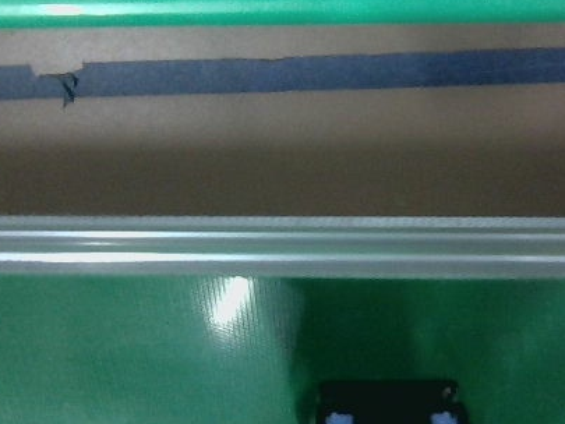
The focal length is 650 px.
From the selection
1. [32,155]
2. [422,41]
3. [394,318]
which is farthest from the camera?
[32,155]

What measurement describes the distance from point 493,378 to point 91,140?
0.454 ft

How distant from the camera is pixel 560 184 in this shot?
0.195 metres

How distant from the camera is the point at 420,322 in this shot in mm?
141

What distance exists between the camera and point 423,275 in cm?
13.6

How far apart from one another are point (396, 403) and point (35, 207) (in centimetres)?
13.7

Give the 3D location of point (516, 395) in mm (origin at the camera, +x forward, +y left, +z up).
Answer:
(143, -54, -42)

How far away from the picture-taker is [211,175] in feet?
0.679

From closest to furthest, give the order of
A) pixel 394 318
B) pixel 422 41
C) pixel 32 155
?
pixel 394 318 < pixel 422 41 < pixel 32 155

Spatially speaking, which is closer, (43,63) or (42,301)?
(42,301)

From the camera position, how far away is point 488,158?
0.639 ft

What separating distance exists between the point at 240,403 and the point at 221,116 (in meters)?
0.089

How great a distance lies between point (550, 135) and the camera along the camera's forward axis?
7.50 inches

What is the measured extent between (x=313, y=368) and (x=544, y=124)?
0.340ft

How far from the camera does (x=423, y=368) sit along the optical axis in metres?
0.145

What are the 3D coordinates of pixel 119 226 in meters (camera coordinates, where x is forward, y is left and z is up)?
(0.155, 0.038, -0.003)

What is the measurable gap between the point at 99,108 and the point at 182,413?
0.323ft

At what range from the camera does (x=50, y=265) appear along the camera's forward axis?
145 mm

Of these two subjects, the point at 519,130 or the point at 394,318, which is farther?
the point at 519,130

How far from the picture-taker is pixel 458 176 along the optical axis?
0.649ft

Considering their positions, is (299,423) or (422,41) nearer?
(299,423)

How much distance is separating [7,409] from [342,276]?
0.088 meters

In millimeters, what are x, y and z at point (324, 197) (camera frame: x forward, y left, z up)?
(205, -13, 5)
